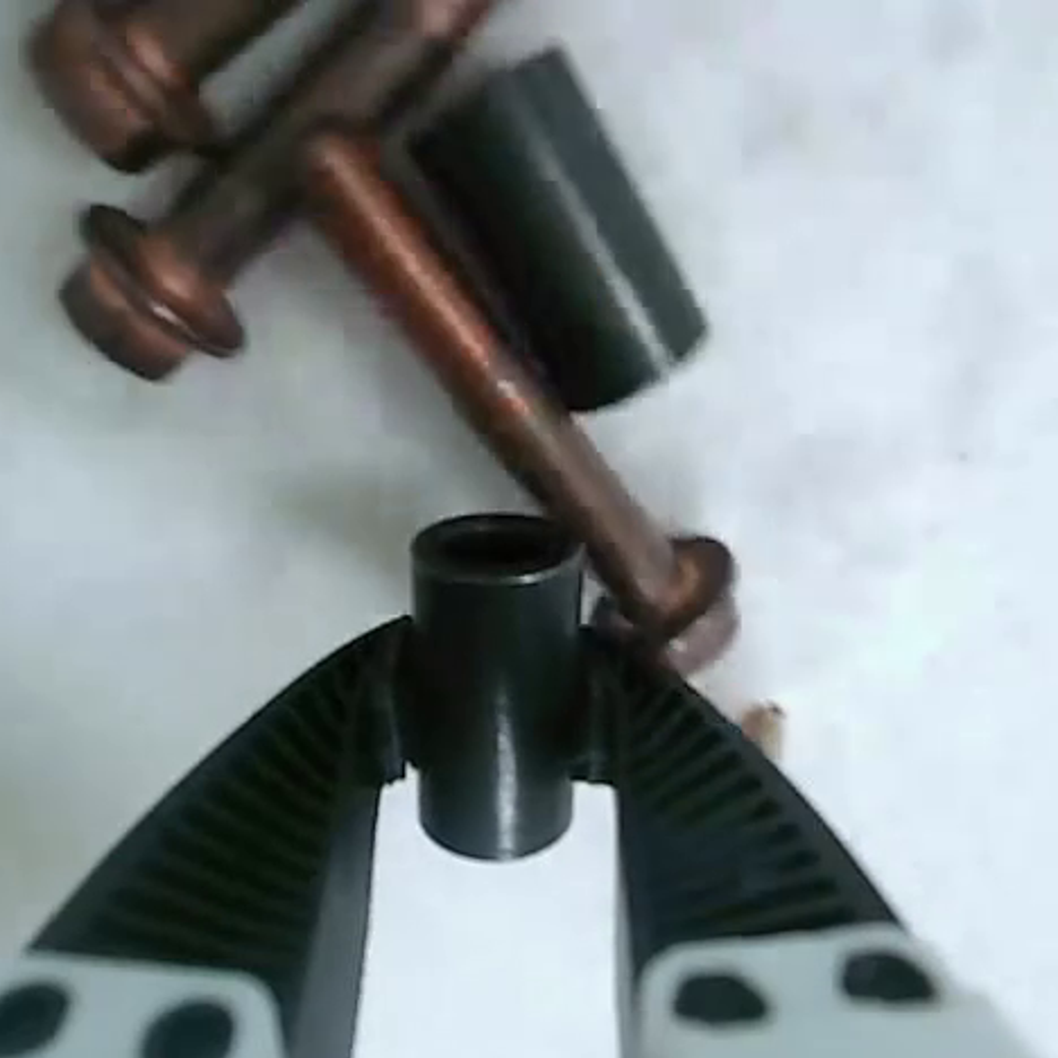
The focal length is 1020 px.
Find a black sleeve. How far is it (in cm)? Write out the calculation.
Position in the image: (496, 681)
Endpoints: (474, 857), (504, 514)
Apparent size = sqrt((504 - 474)^2 + (857 - 514)^2) = 344 px
True size ≈ 4.1 cm
Distance = focal length * true size / apparent size = 1020 * 4.1 / 344 = 12.2 cm
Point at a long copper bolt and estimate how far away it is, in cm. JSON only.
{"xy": [505, 408], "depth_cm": 11.3}
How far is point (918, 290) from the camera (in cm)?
12.1
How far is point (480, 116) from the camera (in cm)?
10.2
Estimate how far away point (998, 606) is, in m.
0.136
